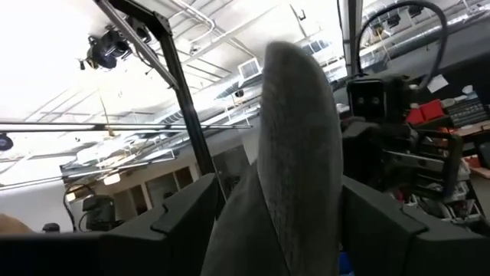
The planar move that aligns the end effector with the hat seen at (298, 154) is 0.009 m to the right and 0.019 m up.
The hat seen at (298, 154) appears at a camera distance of 0.090 m.
